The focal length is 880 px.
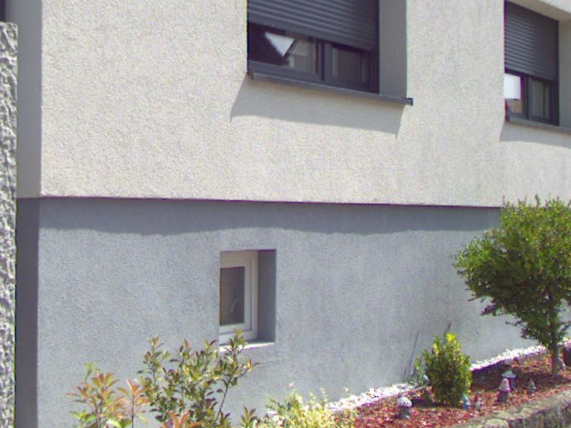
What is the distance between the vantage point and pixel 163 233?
5065 mm

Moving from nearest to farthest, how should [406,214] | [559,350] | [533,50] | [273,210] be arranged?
[273,210]
[406,214]
[559,350]
[533,50]

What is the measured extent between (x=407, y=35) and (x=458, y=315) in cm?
233

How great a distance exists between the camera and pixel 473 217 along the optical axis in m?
8.21

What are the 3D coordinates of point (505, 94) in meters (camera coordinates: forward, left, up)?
(8.63, -1.97, 1.07)

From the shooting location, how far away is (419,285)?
7436mm

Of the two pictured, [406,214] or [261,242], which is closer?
[261,242]

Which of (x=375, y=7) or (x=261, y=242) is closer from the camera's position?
(x=261, y=242)

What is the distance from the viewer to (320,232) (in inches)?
248

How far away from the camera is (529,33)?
31.9 feet

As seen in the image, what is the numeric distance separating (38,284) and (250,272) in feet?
6.26

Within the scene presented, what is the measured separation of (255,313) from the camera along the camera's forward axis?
598 centimetres

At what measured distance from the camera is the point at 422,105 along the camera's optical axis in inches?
291

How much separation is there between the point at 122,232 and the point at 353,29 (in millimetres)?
3014

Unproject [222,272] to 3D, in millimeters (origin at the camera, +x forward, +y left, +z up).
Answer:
(5453, 397, -346)

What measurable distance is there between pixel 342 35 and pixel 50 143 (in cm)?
319

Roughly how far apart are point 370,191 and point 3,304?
318 centimetres

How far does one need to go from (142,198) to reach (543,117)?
635 cm

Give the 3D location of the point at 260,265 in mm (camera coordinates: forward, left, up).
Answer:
(6011, 181, -332)

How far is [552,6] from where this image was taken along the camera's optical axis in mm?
9869

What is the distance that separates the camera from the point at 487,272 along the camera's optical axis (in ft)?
24.3

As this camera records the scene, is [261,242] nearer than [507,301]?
Yes

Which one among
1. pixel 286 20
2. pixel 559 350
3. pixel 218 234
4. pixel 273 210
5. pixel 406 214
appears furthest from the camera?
pixel 559 350
